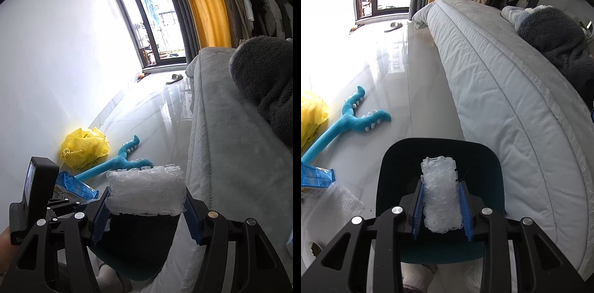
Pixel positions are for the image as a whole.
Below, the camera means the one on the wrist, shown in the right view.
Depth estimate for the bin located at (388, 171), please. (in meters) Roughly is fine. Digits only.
0.22
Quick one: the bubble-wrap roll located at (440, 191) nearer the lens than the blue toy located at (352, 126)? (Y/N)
Y
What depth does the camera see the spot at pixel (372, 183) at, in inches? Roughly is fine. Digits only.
17
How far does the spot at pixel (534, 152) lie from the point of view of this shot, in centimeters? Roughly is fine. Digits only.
17
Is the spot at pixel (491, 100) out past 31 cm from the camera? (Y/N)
N
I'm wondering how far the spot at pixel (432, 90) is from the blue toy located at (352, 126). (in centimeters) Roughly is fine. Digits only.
42
